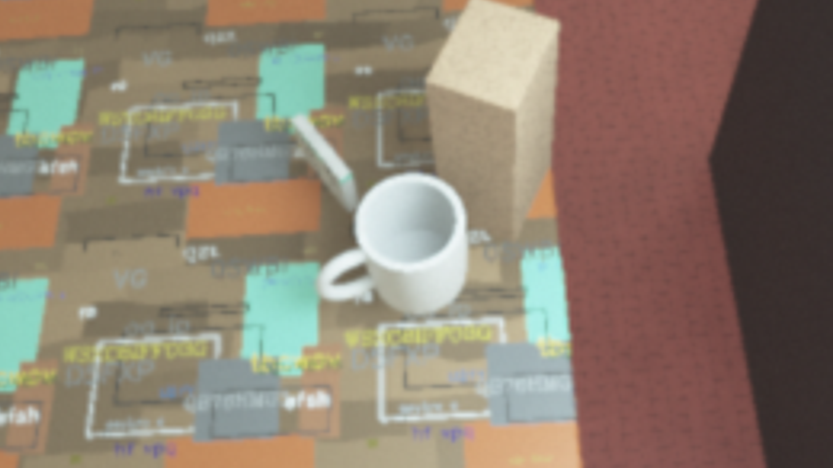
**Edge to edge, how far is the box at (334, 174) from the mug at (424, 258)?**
4 centimeters

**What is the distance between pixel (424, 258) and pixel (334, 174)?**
9 centimeters

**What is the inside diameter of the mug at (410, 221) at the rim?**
6 centimeters

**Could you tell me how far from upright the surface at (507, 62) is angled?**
90°

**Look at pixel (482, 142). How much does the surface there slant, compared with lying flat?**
90°

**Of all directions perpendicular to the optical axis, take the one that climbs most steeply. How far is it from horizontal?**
28°

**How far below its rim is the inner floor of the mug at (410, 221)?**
7 centimeters

